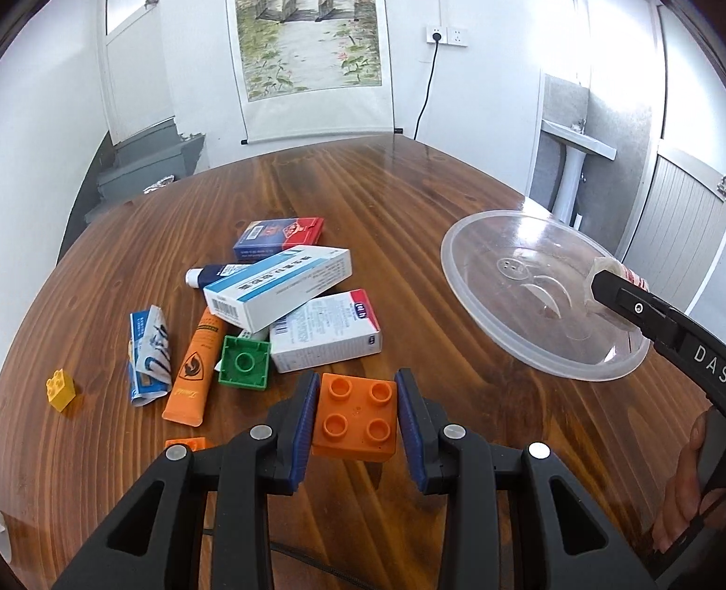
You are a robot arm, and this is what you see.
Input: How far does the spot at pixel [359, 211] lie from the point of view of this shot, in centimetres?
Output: From the viewpoint of this photo, the spot at pixel [359, 211] is 37.3 cm away.
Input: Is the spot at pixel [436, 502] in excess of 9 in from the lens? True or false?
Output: false
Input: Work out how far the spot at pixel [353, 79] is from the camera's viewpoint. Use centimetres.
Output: From where the picture was taken, the spot at pixel [353, 79] is about 97.5 cm away.
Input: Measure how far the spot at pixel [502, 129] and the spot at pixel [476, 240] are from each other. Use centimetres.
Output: Taking depth into account, the spot at pixel [502, 129] and the spot at pixel [476, 240] are 109.3 cm apart.
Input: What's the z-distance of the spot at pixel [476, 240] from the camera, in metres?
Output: Seen from the camera, the spot at pixel [476, 240] lies at a depth of 0.288 m.
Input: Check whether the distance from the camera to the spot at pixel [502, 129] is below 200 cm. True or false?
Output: true
